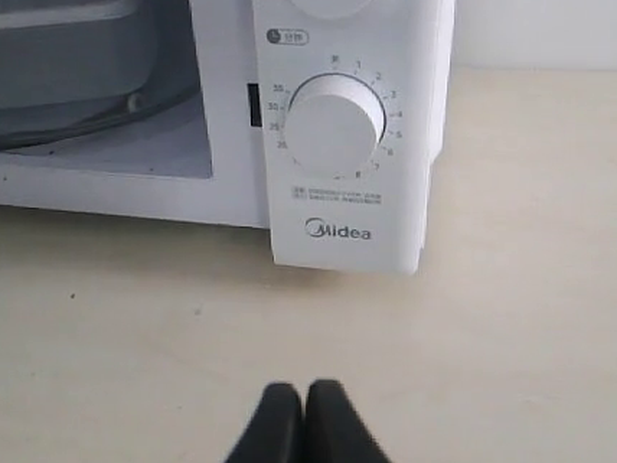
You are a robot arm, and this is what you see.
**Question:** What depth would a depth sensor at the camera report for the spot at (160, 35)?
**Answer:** 500 millimetres

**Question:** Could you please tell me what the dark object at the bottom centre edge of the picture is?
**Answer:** The gripper's fingertips

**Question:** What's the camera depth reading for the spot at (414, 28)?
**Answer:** 308 millimetres

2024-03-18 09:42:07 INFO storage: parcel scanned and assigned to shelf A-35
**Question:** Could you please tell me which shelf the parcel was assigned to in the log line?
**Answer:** The parcel was assigned to shelf A-35.

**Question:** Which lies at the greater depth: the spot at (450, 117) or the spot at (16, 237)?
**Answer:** the spot at (450, 117)

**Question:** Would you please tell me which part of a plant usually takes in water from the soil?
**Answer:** The roots usually take in water from the soil.

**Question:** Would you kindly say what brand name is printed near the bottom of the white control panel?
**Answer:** The brand name printed there is Midea.

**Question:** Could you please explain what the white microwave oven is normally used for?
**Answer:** It is normally used for heating or cooking food.

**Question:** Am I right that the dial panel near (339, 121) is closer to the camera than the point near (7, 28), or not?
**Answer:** yep

